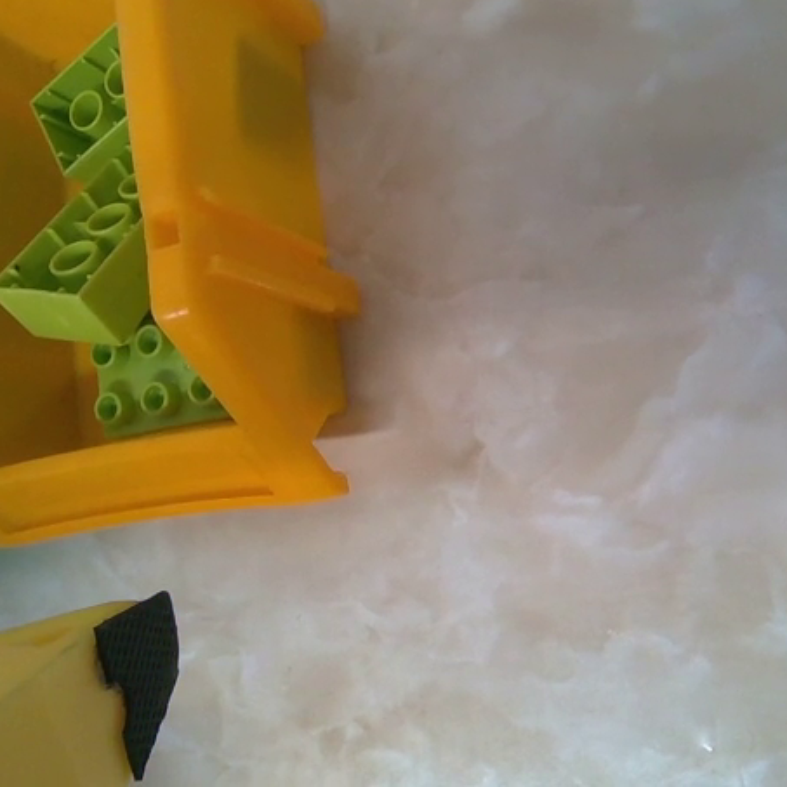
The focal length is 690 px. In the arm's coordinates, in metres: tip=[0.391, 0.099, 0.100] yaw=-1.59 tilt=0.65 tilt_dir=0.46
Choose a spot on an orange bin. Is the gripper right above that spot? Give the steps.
Orange bin: pixel (235, 266)
Spot straight below the gripper: (609, 549)
Gap right in the image ≈ -0.066 m
Gap up in the image ≈ 0.065 m
Image right, in the arm's axes = (cos(yaw), sin(yaw)) = (cos(-1.59), sin(-1.59)) = (-0.019, -1.000)
Image up, in the arm's axes = (-sin(yaw), cos(yaw)) = (1.000, -0.019)
Move = gap right × image right + gap up × image up = -0.066 × (-0.019, -1.000) + 0.065 × (1.000, -0.019) = (0.066, 0.065) m
New position = tip + move = (0.391, 0.099) + (0.066, 0.065) = (0.457, 0.164) m
Length of the move = √(0.066² + 0.065²) = 0.093 m
Lined up (within 0.02 m)? 0.093 ≥ 0.02, so no
